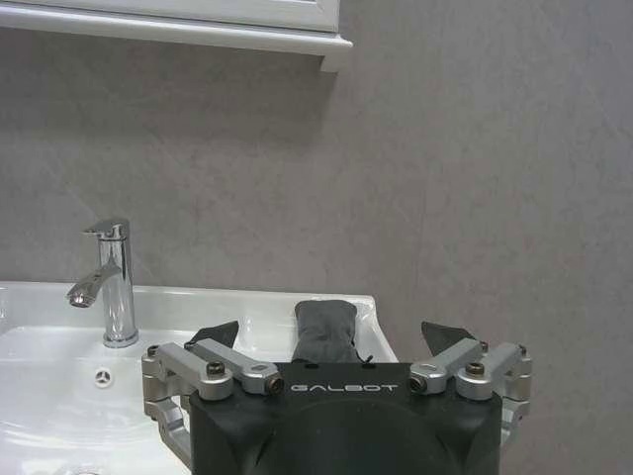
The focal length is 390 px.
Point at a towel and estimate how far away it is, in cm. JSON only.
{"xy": [325, 330], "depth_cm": 55.0}
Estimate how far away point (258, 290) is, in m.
0.657
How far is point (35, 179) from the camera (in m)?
0.594
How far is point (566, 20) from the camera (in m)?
0.591
